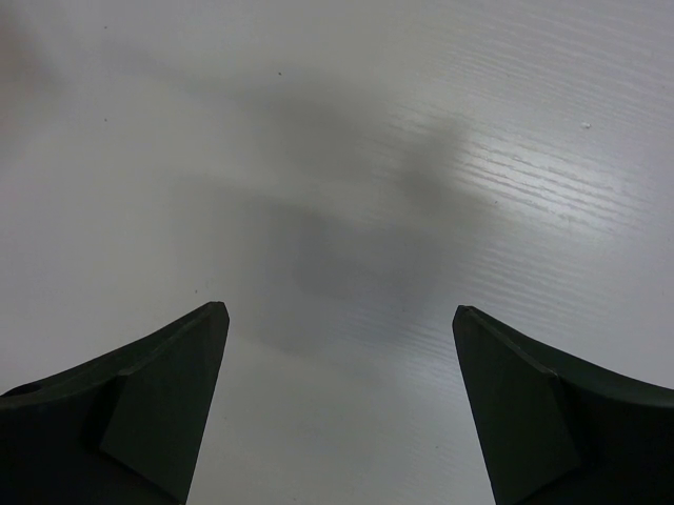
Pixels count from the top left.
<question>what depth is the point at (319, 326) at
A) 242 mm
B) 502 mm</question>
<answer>A</answer>
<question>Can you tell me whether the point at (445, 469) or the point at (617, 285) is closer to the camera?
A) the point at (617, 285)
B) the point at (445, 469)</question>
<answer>A</answer>
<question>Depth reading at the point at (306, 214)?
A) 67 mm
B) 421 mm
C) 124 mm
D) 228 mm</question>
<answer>D</answer>
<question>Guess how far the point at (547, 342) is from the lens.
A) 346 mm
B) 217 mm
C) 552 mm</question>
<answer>B</answer>
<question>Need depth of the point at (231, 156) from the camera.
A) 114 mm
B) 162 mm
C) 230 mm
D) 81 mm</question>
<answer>C</answer>
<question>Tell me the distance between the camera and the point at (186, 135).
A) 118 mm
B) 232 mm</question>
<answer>B</answer>
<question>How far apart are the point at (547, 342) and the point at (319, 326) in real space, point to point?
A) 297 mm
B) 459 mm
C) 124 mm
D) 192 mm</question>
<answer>C</answer>
